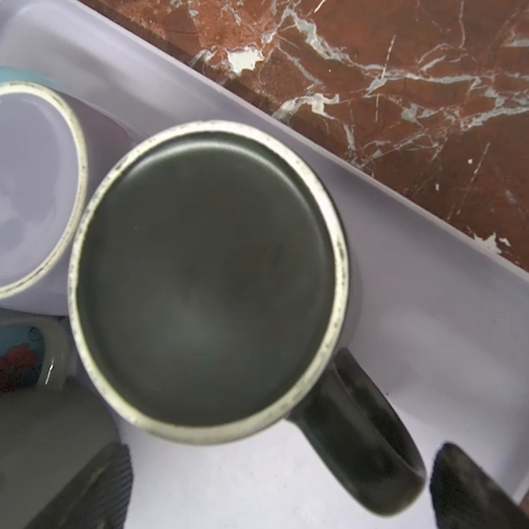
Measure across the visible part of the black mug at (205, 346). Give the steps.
Physical size ≈ 7.1 cm
Edges: (94, 385), (351, 297)
Size in pixels = √((351 − 94)² + (385 − 297)²) = 272 px
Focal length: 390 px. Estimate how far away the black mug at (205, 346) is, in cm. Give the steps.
Distance = focal length × physical size ÷ size in pixels = 390 × 7.1 ÷ 272 = 10.2 cm
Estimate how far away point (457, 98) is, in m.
0.190
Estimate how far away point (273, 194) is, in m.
0.101
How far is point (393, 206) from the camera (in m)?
0.180
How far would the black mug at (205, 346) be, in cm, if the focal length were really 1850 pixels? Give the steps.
Distance = focal length × physical size ÷ size in pixels = 1850 × 7.1 ÷ 272 = 48.3 cm
